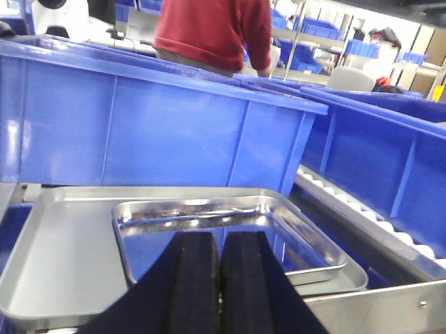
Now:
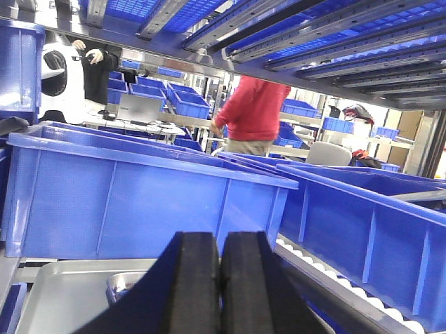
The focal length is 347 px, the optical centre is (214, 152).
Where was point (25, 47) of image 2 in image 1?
out of view
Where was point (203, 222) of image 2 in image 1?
[218, 149]
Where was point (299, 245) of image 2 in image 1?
[320, 175]
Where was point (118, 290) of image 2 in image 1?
[125, 220]
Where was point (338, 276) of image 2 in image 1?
[362, 209]
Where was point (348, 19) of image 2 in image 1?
out of view
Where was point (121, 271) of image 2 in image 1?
[128, 199]
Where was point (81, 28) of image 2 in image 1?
out of view
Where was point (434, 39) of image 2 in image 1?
out of view
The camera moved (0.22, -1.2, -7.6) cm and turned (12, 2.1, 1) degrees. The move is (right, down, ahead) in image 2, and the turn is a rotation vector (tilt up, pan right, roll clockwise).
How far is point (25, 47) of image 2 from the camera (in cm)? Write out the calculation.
Match in image 1: out of view, so can't triangulate
Depth by eye ≈ 68.3 cm
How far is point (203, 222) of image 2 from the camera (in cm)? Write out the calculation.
Match in image 1: (218, 149)
Lens distortion: small
Without the rotation = (218, 149) rotated by (-12, -2.1, -1) degrees = (206, 223)
Disparity in x = 206 - 203 = 3 px, too small to triangulate
Depth by eye ≈ 62.2 cm
